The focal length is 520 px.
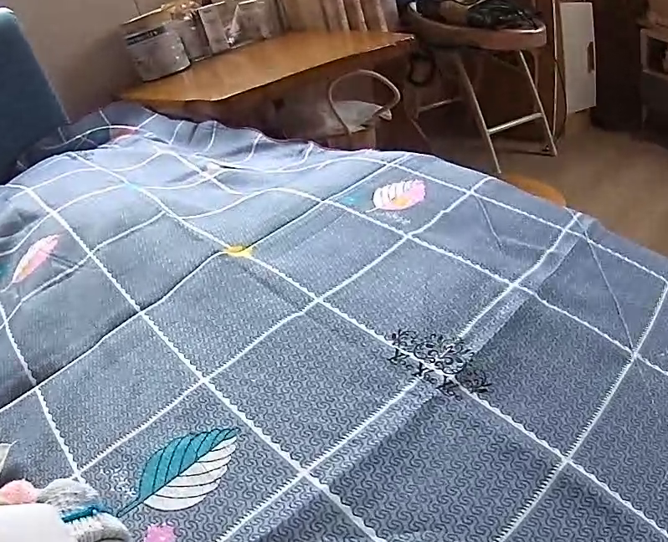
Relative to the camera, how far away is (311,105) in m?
1.006

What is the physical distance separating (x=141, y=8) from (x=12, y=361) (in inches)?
45.32

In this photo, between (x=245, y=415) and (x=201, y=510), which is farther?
(x=245, y=415)

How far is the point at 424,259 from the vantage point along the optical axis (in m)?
0.416

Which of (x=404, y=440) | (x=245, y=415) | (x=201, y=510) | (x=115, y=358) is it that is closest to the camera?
(x=201, y=510)

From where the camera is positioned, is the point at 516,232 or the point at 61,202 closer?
the point at 516,232

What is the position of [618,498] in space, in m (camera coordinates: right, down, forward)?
(0.159, 0.105, 0.225)

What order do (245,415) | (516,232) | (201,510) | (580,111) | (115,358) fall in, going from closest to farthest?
(201,510) < (245,415) < (115,358) < (516,232) < (580,111)

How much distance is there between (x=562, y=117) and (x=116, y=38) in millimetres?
1582

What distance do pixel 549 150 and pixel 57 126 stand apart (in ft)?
5.287

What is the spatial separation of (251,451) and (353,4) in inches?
53.54

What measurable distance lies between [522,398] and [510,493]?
6.7 cm

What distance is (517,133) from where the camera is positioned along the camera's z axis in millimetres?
1823

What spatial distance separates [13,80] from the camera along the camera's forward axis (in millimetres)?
791

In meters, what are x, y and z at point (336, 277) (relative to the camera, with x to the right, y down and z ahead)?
(0.002, 0.005, 0.412)

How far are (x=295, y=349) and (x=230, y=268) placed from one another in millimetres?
113

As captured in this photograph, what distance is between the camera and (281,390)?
0.320 metres

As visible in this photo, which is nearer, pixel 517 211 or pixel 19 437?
pixel 19 437

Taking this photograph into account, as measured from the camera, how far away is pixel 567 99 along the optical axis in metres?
1.847

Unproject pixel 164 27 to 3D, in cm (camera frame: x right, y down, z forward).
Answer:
(-36.2, -61.4, 110.7)

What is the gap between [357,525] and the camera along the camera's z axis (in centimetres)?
23.6

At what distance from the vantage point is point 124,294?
16.37 inches

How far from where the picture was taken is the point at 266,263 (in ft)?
1.417
